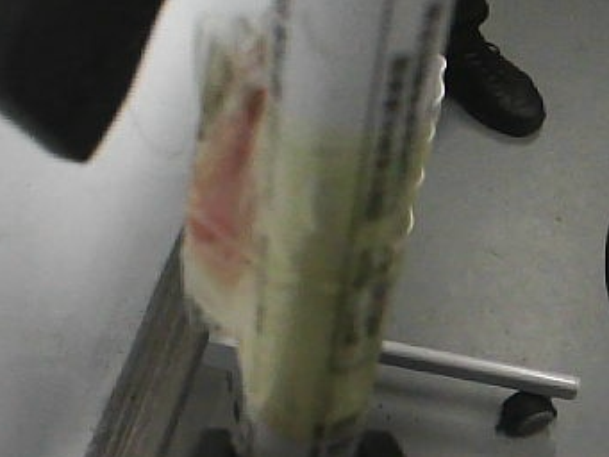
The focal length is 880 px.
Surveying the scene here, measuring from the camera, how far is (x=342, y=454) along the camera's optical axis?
0.10 meters

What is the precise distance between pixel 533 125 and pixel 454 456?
58.2 centimetres

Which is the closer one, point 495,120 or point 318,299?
point 318,299

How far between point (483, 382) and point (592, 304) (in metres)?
0.25

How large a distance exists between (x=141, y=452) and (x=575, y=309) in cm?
110.3

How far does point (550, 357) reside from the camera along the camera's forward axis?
47.27 inches

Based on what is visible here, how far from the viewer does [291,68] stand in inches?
2.66

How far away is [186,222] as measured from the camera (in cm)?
10.6

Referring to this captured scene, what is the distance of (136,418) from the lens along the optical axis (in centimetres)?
23.3

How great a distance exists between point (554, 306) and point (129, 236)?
108.0cm

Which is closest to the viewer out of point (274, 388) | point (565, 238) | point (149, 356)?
point (274, 388)

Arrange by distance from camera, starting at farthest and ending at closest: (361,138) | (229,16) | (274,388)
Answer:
(229,16) → (274,388) → (361,138)

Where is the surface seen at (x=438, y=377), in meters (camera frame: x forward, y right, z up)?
(1.177, 0.179, -0.200)

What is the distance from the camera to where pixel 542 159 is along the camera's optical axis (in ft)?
4.60

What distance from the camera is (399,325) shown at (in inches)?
48.22

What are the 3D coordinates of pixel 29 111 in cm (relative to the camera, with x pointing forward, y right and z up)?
(8.9, -2.8, 1.2)

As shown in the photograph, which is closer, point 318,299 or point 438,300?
point 318,299

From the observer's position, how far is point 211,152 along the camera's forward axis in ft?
0.33

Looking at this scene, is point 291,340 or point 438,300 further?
point 438,300

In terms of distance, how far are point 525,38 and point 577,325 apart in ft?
1.90

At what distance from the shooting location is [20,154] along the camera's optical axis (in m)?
0.23

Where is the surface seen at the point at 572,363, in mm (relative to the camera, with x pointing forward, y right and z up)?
(1198, 363, -183)
